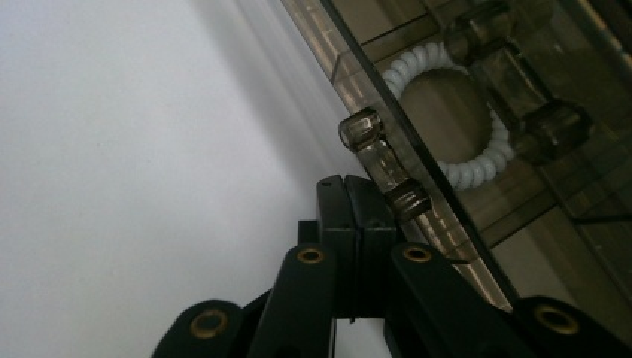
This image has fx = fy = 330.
Question: What depth would a depth sensor at the camera report for pixel (x=400, y=255)? Use centimetres. Format: JSON
Answer: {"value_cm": 6.8}

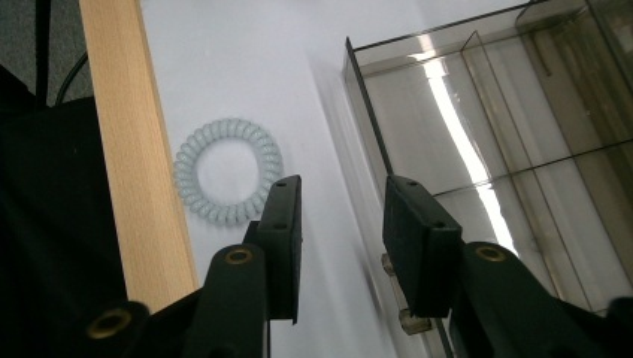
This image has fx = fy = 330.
Question: What depth would a depth sensor at the camera report for pixel (x=454, y=145)? Use centimetres. Format: JSON
Answer: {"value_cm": 16.9}

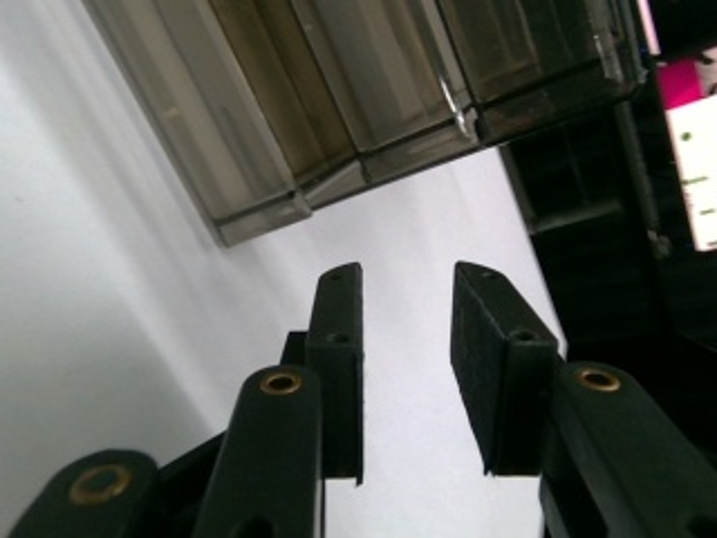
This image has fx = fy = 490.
Question: What depth would a depth sensor at the camera report for the box near (x=341, y=101)? Use centimetres. Format: JSON
Answer: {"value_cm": 12.9}

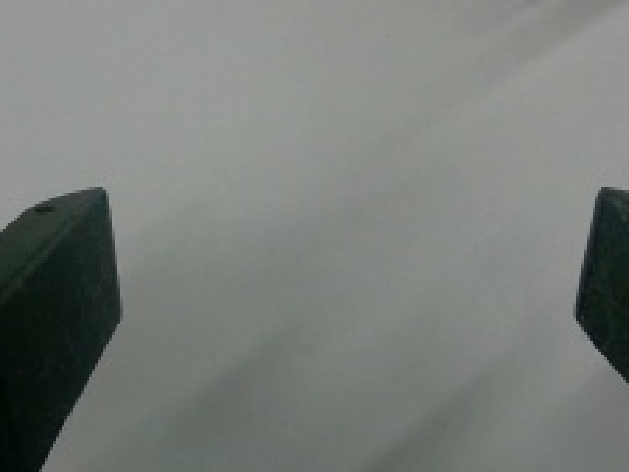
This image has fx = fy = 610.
Question: What depth would a depth sensor at the camera report for pixel (x=392, y=437)? Use centimetres. Format: JSON
Answer: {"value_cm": 12.0}

